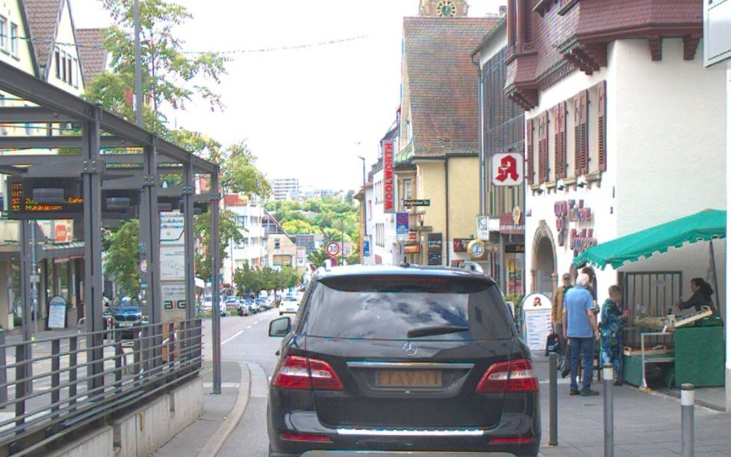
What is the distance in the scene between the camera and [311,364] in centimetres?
777

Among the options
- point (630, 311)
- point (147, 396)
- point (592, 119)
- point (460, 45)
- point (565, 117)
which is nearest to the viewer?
point (147, 396)

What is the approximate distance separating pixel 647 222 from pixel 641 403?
5.04 m

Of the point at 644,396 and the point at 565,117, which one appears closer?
the point at 644,396

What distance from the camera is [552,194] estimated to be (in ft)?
86.8

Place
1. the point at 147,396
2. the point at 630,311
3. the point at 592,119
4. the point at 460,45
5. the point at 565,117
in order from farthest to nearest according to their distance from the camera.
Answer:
the point at 460,45 > the point at 565,117 > the point at 592,119 > the point at 630,311 > the point at 147,396

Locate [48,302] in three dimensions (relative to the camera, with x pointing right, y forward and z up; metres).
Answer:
(-12.76, 47.39, -2.84)

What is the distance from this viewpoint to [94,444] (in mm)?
8458

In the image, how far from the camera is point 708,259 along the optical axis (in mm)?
20494

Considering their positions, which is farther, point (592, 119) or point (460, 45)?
point (460, 45)

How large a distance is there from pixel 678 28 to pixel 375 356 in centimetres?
1386

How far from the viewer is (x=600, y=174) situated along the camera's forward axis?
21638 mm

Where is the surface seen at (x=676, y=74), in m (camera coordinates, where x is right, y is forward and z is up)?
(5.34, 20.52, 2.51)

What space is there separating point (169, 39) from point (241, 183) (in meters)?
4.33

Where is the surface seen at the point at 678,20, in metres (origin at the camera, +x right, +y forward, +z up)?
(5.19, 19.90, 3.27)

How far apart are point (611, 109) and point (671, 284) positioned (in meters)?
3.11

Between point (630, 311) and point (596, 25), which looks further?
point (596, 25)

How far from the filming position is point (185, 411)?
13.2 meters

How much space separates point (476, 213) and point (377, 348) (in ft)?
161

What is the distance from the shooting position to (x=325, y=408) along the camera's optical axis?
763 cm

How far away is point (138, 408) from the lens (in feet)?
34.8

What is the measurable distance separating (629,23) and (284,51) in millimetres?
14542

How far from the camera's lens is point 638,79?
2051 centimetres
